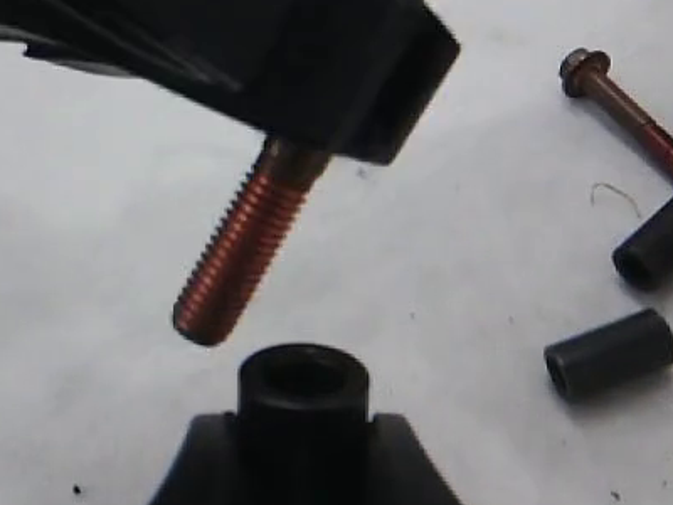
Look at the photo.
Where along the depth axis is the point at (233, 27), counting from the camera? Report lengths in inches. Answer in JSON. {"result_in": 4.0}
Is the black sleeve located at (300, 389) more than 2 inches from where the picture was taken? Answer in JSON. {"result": true}
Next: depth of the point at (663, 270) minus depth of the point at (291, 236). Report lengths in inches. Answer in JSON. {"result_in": -2.0}
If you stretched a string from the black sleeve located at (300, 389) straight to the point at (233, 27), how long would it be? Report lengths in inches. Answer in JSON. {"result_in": 2.0}
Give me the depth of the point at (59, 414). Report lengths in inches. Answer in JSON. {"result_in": 11.0}
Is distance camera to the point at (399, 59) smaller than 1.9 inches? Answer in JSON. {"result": false}
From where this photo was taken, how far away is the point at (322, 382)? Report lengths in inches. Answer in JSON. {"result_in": 4.6}
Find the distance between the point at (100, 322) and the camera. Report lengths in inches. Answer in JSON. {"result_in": 11.9}
